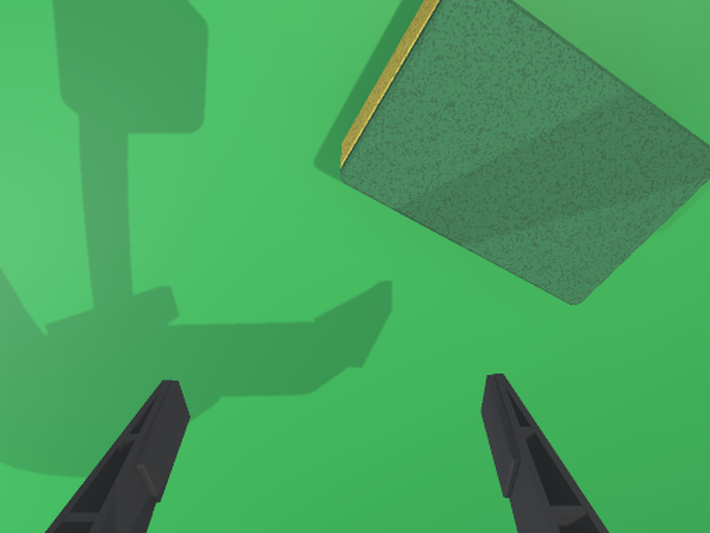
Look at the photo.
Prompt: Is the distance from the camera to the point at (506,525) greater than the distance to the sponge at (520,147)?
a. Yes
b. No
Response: a

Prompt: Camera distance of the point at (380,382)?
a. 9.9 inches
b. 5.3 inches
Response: a

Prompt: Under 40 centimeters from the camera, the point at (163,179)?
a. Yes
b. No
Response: a

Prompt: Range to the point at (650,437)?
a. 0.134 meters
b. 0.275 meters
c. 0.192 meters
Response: b

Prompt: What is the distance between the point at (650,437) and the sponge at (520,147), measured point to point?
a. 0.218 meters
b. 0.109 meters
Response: a

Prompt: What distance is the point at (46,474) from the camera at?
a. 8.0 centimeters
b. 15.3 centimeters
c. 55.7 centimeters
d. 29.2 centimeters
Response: d

